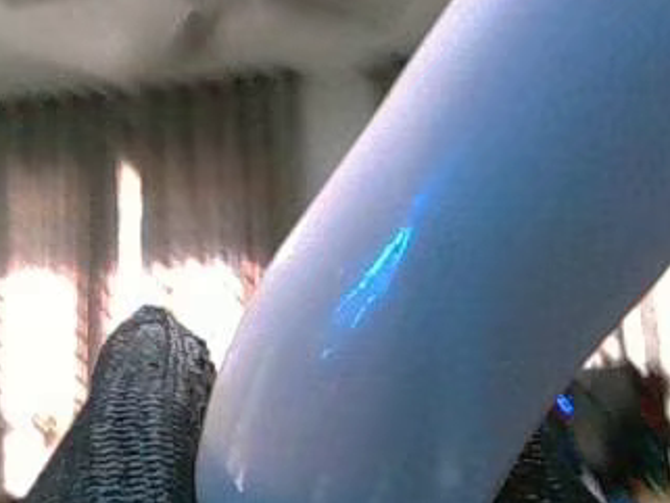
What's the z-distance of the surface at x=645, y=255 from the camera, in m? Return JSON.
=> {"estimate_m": 0.07}
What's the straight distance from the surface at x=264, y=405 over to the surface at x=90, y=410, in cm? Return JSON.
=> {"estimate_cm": 2}
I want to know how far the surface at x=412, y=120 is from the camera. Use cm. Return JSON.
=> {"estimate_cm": 7}
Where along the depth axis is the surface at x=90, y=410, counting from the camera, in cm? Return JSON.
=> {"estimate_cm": 7}
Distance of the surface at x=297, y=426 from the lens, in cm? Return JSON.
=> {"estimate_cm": 6}
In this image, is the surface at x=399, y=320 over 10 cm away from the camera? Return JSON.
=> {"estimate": false}
